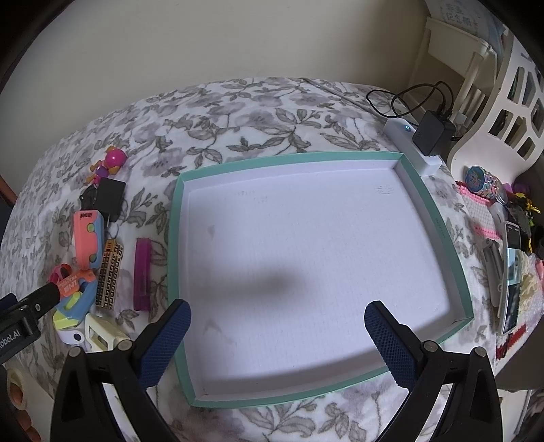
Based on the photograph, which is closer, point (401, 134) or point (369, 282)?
point (369, 282)

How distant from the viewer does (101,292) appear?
0.165 meters

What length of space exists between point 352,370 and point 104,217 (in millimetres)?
330

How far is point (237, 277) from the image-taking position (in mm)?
194

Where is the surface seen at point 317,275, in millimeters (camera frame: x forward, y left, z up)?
(195, -39, -34)

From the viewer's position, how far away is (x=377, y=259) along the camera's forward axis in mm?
201

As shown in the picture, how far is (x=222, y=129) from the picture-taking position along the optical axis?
0.290m

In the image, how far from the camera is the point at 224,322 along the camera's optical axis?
17.5 centimetres

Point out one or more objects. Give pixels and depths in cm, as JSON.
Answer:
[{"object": "teal tray", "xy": [175, 238], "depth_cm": 18.6}, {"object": "purple bar", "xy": [142, 272], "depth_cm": 18.7}]

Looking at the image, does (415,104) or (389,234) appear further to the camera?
(415,104)

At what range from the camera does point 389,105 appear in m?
0.354

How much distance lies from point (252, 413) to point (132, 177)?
341 millimetres

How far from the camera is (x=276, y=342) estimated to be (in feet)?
0.553

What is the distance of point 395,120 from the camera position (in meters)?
0.276

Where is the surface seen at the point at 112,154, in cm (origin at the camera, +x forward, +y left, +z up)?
(24.1, 26.5, 13.9)

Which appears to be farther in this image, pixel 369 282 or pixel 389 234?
pixel 389 234

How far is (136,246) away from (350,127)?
35.7 cm

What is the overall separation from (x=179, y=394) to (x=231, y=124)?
1.200 ft
